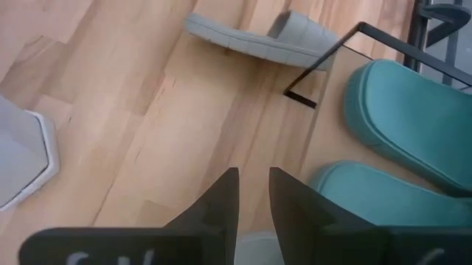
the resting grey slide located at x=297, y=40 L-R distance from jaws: right 0.070 m
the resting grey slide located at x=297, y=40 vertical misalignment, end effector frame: up 0.061 m
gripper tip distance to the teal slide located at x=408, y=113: 0.182 m
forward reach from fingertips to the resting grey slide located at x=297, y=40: 0.230 m
